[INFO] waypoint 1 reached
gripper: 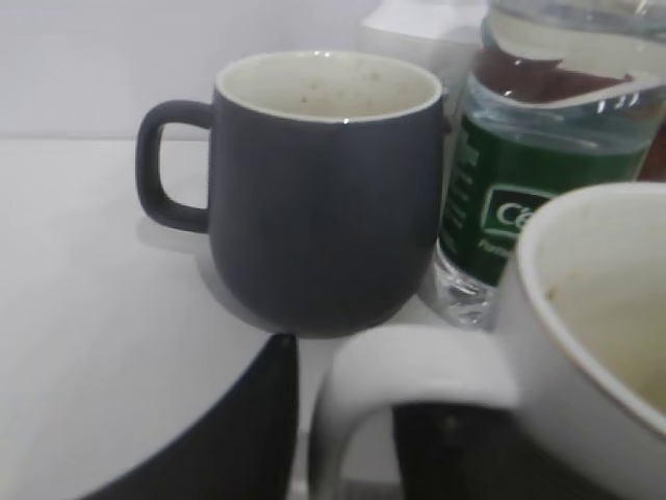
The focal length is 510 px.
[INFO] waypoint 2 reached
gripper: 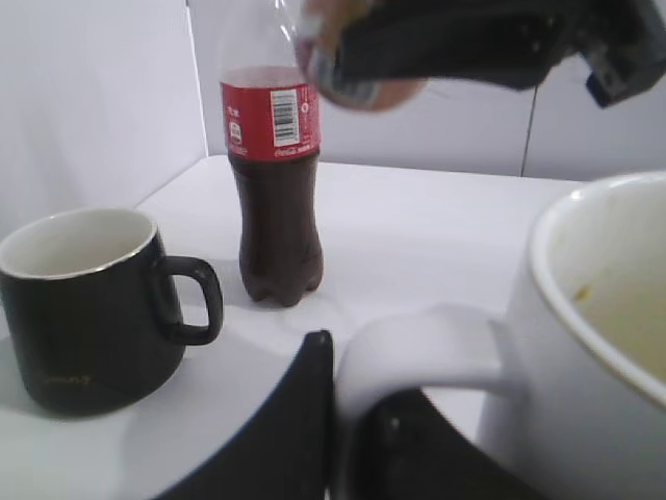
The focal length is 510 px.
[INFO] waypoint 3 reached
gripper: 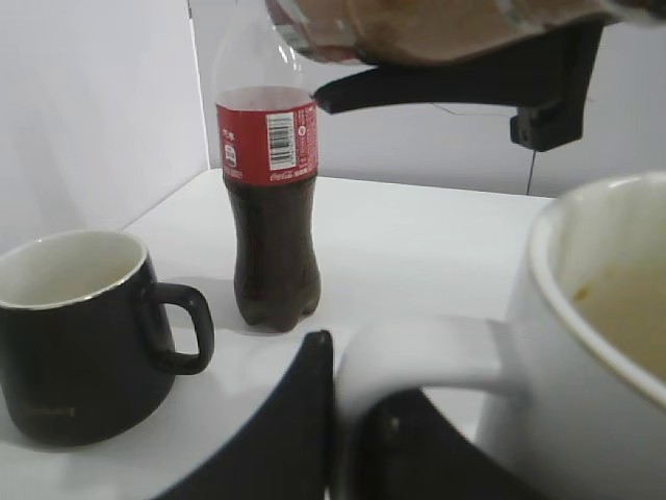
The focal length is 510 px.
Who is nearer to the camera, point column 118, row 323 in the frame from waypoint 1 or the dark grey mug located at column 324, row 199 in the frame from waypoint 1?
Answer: the dark grey mug located at column 324, row 199 in the frame from waypoint 1
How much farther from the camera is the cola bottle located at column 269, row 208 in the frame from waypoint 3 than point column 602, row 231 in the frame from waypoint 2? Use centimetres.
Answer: 20.9cm
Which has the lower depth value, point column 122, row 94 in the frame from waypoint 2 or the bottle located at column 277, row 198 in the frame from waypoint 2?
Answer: the bottle located at column 277, row 198 in the frame from waypoint 2
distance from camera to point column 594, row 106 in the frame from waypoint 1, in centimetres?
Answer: 14.3cm
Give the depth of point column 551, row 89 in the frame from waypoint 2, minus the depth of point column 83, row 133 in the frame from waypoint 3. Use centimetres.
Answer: 12.8cm
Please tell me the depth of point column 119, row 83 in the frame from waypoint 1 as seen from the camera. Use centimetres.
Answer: 31.1cm
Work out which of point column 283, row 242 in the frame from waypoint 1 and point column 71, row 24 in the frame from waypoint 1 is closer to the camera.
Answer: point column 283, row 242 in the frame from waypoint 1
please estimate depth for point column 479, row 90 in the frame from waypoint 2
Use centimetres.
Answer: 57.9cm
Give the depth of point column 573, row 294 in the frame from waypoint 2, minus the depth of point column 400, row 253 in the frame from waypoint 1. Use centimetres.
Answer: -6.6cm
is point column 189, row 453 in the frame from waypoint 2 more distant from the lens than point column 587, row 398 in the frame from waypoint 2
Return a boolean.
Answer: true
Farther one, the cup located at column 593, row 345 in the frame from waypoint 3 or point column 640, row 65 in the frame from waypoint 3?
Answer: point column 640, row 65 in the frame from waypoint 3
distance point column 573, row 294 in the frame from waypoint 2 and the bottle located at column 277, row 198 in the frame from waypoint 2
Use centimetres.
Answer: 23.9cm
